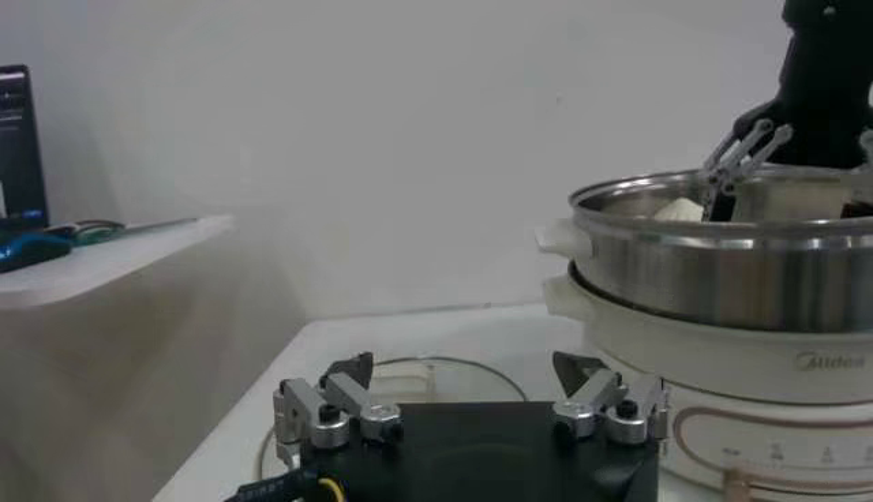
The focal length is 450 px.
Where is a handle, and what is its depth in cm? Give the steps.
Position in the image: (562, 239)
Edge pixels: (536, 238), (589, 238)
Span in the image = 589 - 536 = 53 px
Real span ≈ 4.8 cm
Depth = focal length · real span / span in the image = 450 · 4.8 / 53 = 40.8 cm
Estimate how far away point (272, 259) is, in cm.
75.9
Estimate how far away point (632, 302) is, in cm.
34.5
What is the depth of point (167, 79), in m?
0.69
